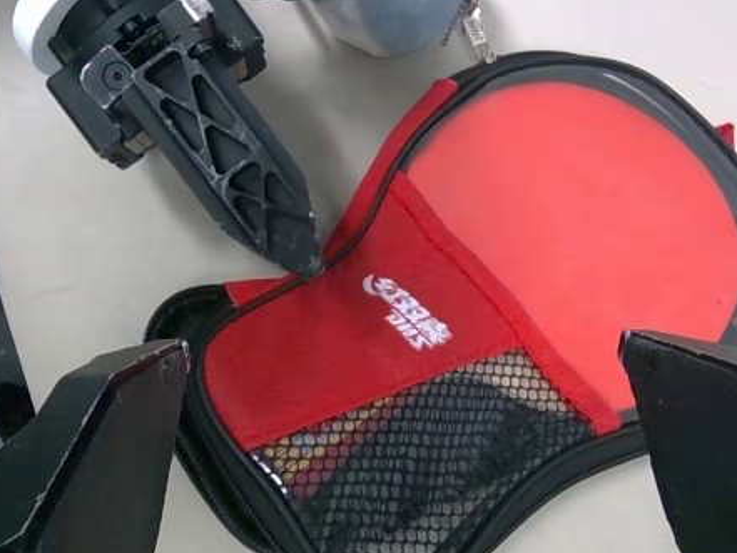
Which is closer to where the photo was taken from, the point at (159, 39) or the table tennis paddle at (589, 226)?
The closer one is the point at (159, 39).

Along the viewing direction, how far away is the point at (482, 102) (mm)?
Somewhere near 306 mm.

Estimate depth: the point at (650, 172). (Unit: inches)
Estimated at 12.1 in.

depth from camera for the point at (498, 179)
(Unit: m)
Estimated at 0.293 m.

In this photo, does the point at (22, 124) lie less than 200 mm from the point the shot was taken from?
No.

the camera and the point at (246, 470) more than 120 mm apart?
Yes.

